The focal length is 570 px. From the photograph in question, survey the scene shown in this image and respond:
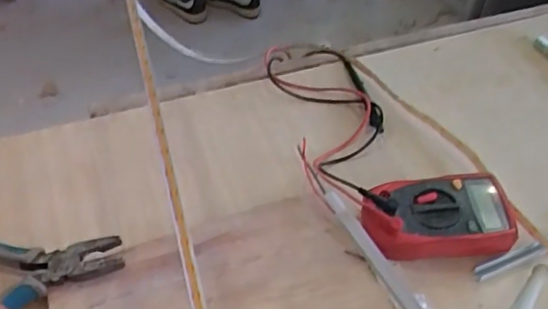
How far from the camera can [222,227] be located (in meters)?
0.504

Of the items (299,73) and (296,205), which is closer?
(296,205)

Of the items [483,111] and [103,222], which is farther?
[483,111]

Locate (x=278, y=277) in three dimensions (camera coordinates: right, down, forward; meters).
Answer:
(0.003, 0.102, 0.476)

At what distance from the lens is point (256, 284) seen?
469 millimetres

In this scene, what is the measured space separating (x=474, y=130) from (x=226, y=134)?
251 millimetres

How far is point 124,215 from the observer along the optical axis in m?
0.523

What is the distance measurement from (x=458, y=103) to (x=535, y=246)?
0.566 ft

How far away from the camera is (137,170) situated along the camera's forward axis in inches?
21.41

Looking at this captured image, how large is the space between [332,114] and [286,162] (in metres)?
0.086

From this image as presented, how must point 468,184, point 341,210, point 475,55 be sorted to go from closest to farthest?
point 341,210 < point 468,184 < point 475,55

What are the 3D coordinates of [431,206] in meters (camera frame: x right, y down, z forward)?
(0.136, 0.045, 0.496)

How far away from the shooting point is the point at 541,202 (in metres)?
0.527

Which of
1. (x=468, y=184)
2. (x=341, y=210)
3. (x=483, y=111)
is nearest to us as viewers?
(x=341, y=210)

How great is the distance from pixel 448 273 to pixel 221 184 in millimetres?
216

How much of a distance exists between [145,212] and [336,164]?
0.615 feet

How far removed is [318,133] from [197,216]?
152mm

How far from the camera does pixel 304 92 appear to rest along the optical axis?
62.9 centimetres

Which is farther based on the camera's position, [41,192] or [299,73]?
[299,73]

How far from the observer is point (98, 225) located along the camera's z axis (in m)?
0.523

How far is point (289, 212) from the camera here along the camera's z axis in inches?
20.28

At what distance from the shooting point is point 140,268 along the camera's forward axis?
477 millimetres

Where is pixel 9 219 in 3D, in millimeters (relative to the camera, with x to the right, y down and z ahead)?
(-237, 58, 513)
